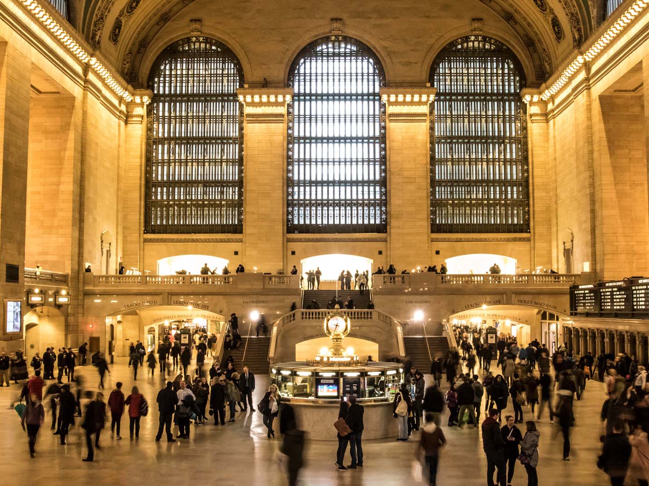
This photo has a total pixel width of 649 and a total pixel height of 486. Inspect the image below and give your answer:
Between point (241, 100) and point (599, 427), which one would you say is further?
point (241, 100)

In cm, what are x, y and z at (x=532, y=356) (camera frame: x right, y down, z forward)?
(709, 386, 2557)

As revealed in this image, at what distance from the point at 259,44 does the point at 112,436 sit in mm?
29067

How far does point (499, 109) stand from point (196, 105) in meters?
16.3

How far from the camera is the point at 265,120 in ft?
130

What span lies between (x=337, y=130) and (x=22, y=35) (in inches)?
694

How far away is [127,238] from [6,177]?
13798mm

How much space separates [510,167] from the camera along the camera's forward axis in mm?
40229

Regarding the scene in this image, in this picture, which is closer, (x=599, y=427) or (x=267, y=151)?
(x=599, y=427)

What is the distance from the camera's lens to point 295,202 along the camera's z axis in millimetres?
40115

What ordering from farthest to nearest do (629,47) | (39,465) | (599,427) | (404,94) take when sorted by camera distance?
(404,94) → (629,47) → (599,427) → (39,465)

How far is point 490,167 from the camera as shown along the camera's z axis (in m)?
40.2

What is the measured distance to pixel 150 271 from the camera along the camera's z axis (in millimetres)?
39861

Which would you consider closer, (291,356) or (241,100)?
(291,356)

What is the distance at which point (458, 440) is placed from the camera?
1463 cm

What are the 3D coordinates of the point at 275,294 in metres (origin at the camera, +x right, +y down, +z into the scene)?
(-2.12, 2.22, 32.87)

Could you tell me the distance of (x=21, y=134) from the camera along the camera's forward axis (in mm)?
27444

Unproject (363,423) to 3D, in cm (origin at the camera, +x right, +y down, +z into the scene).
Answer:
(75, 346, 1443)

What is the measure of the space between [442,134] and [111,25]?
17.6 m

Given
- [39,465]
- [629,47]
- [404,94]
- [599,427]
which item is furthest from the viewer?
[404,94]

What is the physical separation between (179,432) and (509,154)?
29.5 m

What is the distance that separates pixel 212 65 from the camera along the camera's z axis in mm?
40762

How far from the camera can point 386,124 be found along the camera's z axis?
1567 inches
